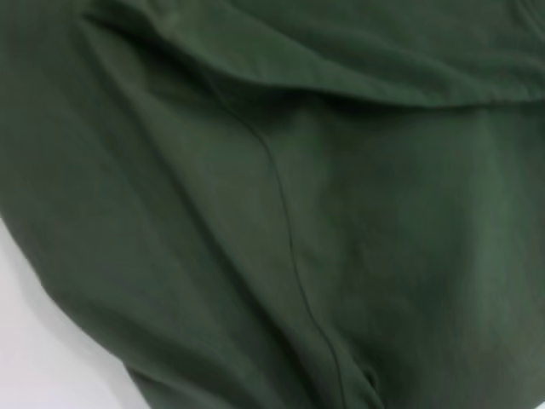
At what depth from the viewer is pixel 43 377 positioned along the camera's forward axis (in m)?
0.179

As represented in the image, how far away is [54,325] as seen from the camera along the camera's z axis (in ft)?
0.599

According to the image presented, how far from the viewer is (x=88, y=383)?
18.1 centimetres

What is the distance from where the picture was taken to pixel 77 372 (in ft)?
0.594

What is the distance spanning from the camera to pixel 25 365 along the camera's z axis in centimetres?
17.9

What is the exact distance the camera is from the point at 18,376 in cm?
17.8

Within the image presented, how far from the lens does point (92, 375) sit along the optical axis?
182 mm

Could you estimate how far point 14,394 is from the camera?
0.176 metres
